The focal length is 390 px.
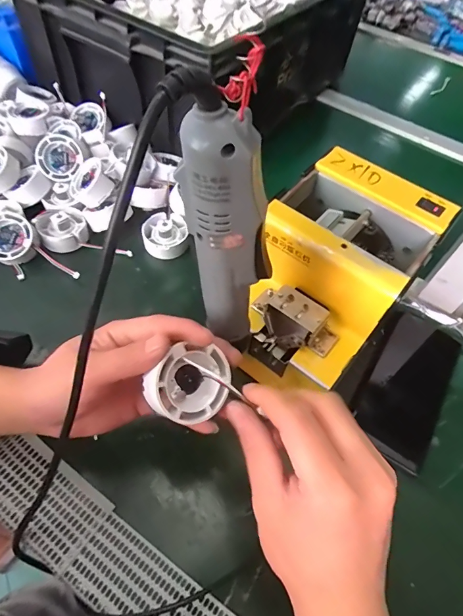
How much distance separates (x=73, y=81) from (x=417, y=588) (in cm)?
72.0

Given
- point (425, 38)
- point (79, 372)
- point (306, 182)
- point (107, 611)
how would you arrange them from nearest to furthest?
1. point (79, 372)
2. point (107, 611)
3. point (306, 182)
4. point (425, 38)

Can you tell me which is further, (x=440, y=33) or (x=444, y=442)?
(x=440, y=33)

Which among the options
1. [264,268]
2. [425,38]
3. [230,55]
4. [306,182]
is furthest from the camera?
[425,38]

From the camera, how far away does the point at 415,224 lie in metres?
0.32

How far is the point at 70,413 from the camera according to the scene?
0.766 ft

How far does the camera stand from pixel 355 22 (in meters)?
0.65

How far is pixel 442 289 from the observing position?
1.351ft

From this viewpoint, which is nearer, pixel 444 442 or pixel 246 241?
pixel 246 241

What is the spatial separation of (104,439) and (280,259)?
0.721 feet

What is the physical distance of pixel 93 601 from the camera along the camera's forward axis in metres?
0.27

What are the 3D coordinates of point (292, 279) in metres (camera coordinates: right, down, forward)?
(0.053, -0.025, 0.332)

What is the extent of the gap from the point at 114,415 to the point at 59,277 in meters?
0.23

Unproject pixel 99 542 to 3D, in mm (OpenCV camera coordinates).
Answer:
(-100, 178, 293)

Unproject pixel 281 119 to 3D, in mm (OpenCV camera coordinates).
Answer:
(85, -323, 661)

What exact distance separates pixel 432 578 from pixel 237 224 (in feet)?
1.04

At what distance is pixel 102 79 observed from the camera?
57.2cm

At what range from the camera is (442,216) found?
31.4cm

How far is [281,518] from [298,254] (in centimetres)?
18.9

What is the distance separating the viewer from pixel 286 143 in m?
0.74

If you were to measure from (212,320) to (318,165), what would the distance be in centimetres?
17.8

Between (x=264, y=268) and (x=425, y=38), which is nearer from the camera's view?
(x=264, y=268)

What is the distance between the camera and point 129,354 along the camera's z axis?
0.24m
